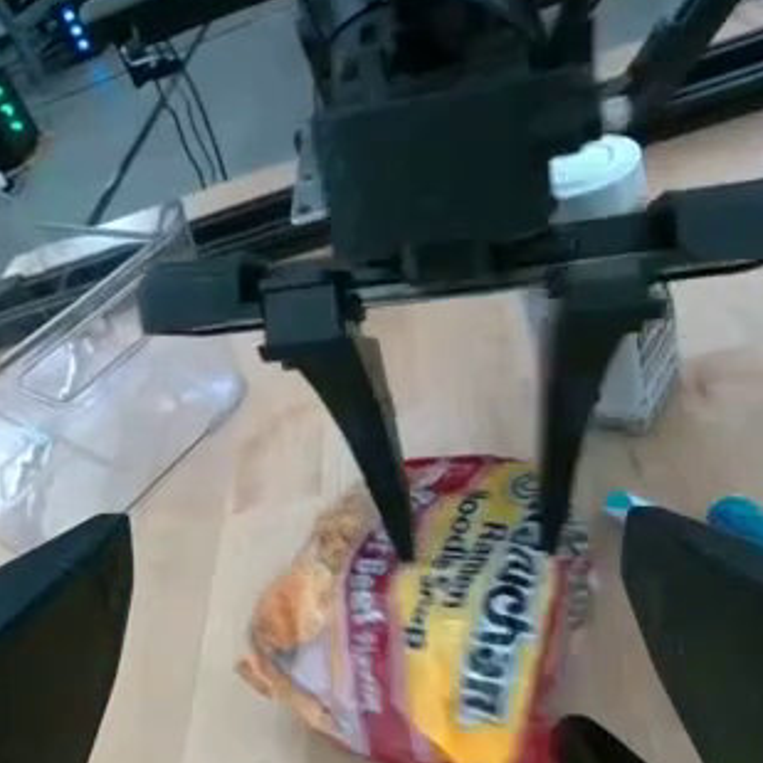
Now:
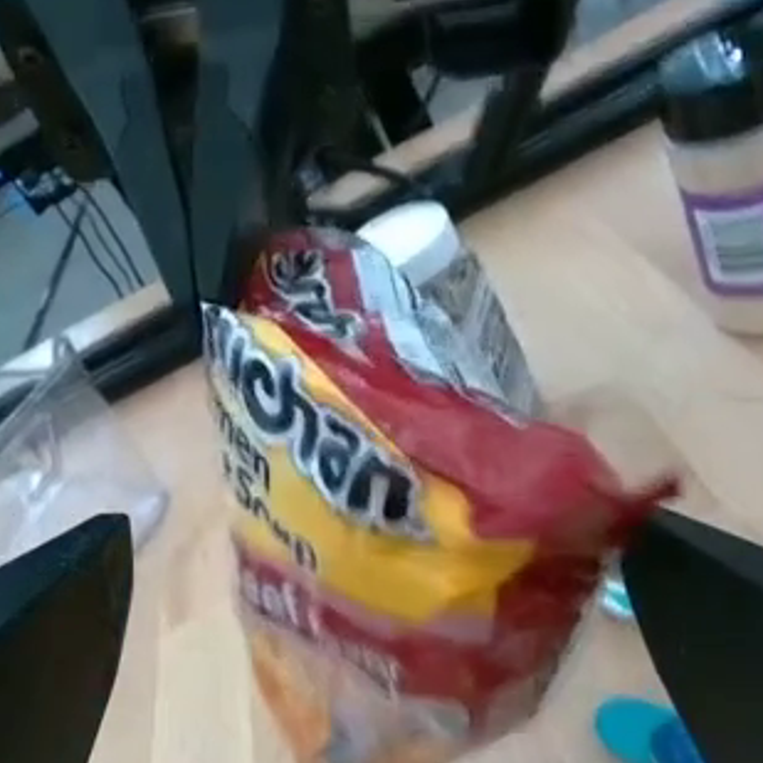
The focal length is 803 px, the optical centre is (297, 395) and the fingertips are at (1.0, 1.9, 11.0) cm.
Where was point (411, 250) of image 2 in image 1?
[592, 183]
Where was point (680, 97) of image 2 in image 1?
out of view
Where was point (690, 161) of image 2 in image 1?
out of view
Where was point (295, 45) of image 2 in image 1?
out of view
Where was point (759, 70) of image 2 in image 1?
out of view
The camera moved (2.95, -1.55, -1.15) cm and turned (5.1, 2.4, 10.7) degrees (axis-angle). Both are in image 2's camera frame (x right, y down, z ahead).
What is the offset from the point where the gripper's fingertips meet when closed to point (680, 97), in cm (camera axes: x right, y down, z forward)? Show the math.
Match in image 1: out of view, so can't triangulate
Depth by eye ≈ 27.7 cm
Right of the camera = (x - centre x) * depth / focal length = (680 - 297) * 27.7 / 803 = 13.2 cm
Down from the camera = (y - centre y) * depth / focal length = (97 - 395) * 27.7 / 803 = -10.3 cm
From the fingertips = (right, down, depth) - fingertips = (13.2, -10.3, 27.7) - (1.0, 1.9, 11.0) = (12.2, -12.2, 16.7) cm
Between the fingers? no
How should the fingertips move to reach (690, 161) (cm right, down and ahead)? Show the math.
Match in image 1: out of view, so can't triangulate
Depth by eye ≈ 29.0 cm
Right of the camera = (x - centre x) * depth / focal length = (690 - 297) * 29.0 / 803 = 14.2 cm
Down from the camera = (y - centre y) * depth / focal length = (161 - 395) * 29.0 / 803 = -8.5 cm
From the fingertips = (right, down, depth) - fingertips = (14.2, -8.5, 29.0) - (1.0, 1.9, 11.0) = (13.2, -10.4, 18.0) cm
Between the fingers? no
